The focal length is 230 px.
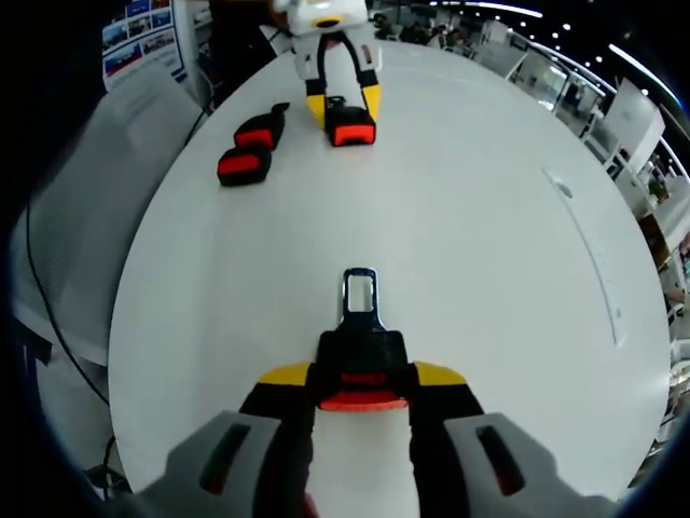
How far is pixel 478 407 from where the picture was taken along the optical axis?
0.200 ft

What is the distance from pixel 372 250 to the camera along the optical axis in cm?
16.8

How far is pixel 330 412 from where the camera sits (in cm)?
11.5

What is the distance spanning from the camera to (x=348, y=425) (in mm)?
112

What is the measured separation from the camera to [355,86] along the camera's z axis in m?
0.343

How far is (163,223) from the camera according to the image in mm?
180

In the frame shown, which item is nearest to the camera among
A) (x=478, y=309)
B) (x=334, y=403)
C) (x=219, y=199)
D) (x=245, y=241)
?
(x=334, y=403)

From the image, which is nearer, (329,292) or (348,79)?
(329,292)

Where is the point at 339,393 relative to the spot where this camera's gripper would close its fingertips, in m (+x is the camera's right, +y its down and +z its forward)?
(-0.011, 0.004, -0.023)

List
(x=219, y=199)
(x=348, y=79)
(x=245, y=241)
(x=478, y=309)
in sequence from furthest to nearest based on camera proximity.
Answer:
(x=348, y=79), (x=219, y=199), (x=245, y=241), (x=478, y=309)

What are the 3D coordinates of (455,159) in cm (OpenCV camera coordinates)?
(12.2, -12.5, 23.2)

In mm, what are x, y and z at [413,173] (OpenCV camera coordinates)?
(61, -92, 213)

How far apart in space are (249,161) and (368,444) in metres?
0.242

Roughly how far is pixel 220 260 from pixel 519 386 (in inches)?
9.97

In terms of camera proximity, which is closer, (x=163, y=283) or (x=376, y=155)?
(x=163, y=283)

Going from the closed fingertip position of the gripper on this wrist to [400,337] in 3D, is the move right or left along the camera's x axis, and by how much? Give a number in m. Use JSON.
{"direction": "right", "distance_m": 0.023}

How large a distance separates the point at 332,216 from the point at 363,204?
29 mm

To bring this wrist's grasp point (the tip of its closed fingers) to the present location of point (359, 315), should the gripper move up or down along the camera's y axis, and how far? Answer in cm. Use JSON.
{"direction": "up", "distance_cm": 3.0}

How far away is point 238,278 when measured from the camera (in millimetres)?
154

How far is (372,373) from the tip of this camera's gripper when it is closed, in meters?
0.024

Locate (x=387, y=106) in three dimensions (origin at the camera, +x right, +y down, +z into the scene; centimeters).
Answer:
(5.5, -24.9, 29.5)

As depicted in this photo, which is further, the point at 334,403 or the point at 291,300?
the point at 291,300

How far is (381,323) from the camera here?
14.0 centimetres

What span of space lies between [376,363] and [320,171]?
0.591ft

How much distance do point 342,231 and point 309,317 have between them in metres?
0.071

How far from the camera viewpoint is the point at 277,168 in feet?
0.696

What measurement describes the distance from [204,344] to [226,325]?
0.024 meters
